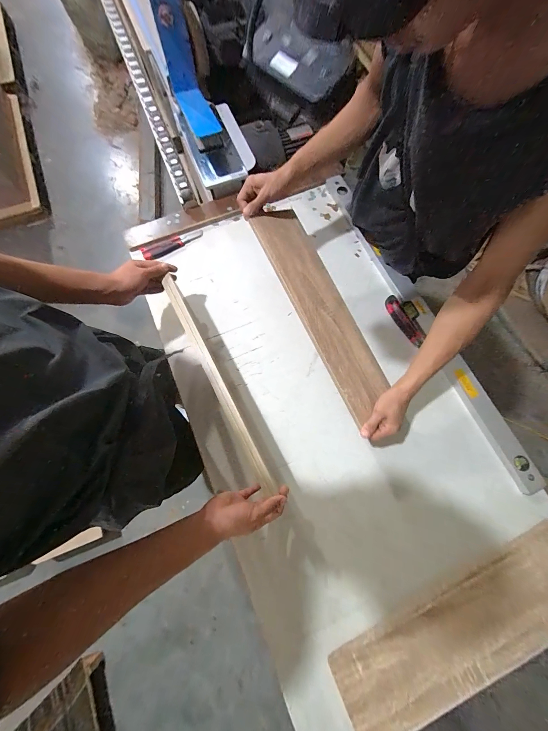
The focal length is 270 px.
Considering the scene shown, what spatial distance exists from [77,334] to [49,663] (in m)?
0.40

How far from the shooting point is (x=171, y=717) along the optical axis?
1165mm

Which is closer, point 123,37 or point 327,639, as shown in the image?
point 327,639

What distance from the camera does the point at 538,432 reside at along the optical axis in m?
1.49

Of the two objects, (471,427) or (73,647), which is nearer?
(73,647)

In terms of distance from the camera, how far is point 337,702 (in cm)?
49.1

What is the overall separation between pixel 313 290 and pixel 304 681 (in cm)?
78.7

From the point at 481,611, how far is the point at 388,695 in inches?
8.86

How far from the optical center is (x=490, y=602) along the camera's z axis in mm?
521

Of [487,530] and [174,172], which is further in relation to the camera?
[174,172]

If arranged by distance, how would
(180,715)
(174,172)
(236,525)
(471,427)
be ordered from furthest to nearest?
(180,715) → (174,172) → (471,427) → (236,525)

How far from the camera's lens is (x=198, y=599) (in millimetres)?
1287

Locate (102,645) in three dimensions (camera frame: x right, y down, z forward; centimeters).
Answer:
(-77.5, 126.4, 123.5)

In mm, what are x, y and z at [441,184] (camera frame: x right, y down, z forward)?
(301, -325, 489)

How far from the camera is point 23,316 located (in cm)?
36.7

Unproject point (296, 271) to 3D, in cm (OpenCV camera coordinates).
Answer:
(5.3, -21.8, 63.3)

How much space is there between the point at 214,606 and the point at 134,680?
396mm

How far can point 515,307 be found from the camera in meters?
1.76

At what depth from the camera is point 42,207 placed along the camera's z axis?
1930 millimetres

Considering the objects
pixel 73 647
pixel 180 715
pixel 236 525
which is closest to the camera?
pixel 73 647

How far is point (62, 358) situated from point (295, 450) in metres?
0.49

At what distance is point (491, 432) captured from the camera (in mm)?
660

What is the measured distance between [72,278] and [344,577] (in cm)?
81.0
